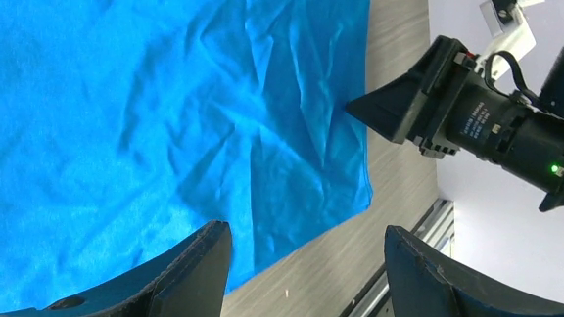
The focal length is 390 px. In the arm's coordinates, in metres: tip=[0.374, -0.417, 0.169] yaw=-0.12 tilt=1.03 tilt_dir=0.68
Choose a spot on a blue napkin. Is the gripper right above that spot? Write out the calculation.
Blue napkin: at (170, 104)
Where the gripper would land: (128, 176)
Gap right in the picture: about 0.031 m
Gap up in the picture: about 0.045 m
Picture right, in the arm's axes = (cos(yaw), sin(yaw)) = (cos(-0.12), sin(-0.12)) = (0.993, -0.120)
Picture up, in the arm's axes = (-sin(yaw), cos(yaw)) = (0.120, 0.993)
Move = gap right * picture right + gap up * picture up = 0.031 * (0.993, -0.120) + 0.045 * (0.120, 0.993) = (0.036, 0.041) m
Target = tip + move = (0.374, -0.417) + (0.036, 0.041) = (0.410, -0.376) m
Distance to move = sqrt(0.036^2 + 0.041^2) = 0.055 m
Lined up (within 0.02 m)? 0.055 >= 0.02, so no
